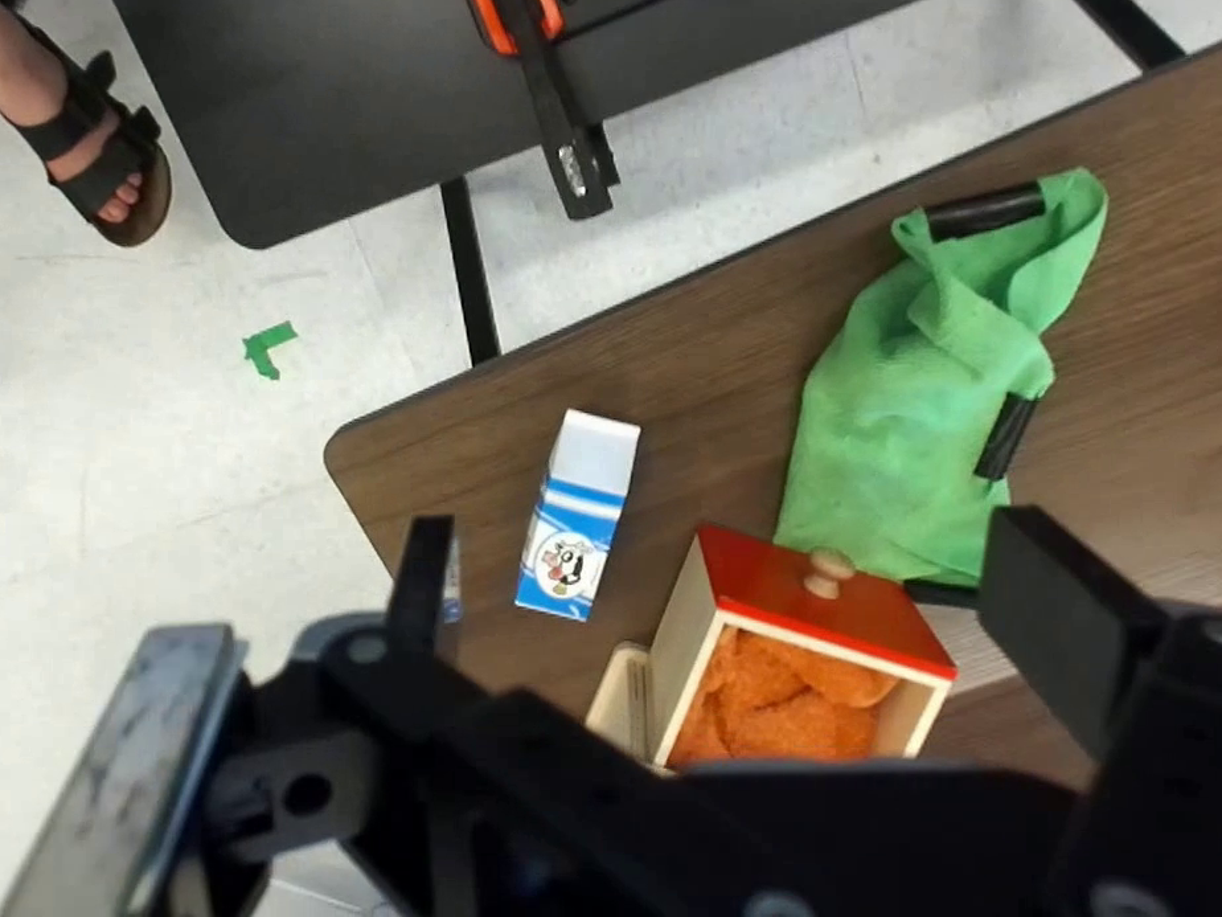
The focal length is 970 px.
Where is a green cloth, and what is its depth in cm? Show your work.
Location: (903, 402)
Edge pixels: (842, 327), (1045, 394)
Span in pixels = sqrt((1045 - 842)^2 + (394 - 327)^2) = 214 px
True span: about 10.7 cm
Depth = focal length * true span / span in pixels = 970 * 10.7 / 214 = 48.5 cm
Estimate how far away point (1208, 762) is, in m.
0.088
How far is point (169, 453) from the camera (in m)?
1.376
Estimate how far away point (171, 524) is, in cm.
142.7
